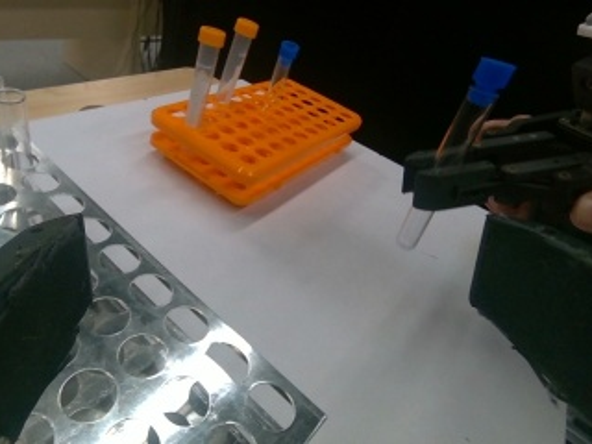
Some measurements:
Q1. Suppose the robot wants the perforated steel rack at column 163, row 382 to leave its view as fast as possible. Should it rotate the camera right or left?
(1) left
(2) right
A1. 2

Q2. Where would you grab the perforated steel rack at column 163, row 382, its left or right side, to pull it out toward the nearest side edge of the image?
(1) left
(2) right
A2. 1

